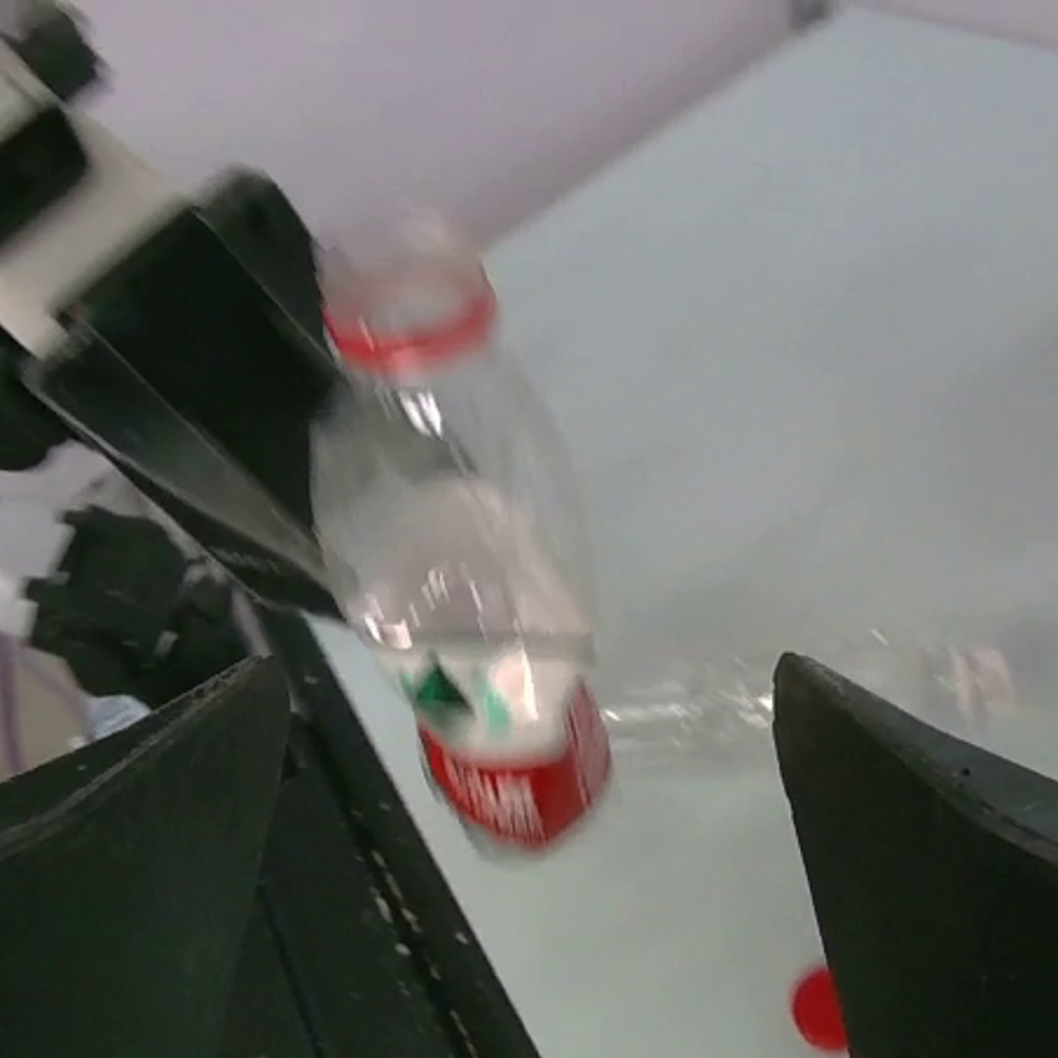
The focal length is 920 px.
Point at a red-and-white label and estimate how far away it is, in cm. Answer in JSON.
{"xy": [527, 806], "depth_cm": 21.6}
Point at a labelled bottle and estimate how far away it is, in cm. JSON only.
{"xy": [443, 485], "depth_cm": 19.7}
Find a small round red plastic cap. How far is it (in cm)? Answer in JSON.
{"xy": [818, 1012], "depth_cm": 37.2}
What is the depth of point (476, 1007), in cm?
43.2
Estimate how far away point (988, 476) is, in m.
0.496
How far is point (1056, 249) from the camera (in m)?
0.576
